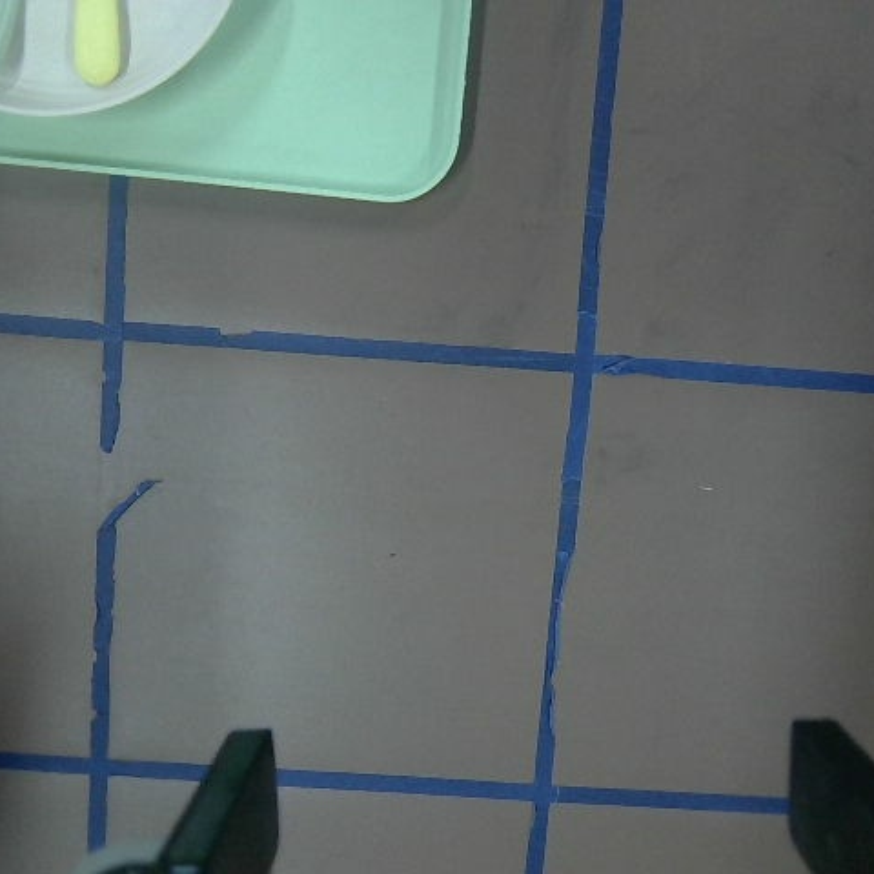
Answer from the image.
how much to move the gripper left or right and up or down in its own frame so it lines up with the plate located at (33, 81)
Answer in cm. 22.9 left; 20.9 up
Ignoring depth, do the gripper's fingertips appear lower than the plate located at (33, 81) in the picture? yes
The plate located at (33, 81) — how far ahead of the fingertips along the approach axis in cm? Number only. 28.0
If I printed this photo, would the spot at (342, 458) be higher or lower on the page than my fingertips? higher
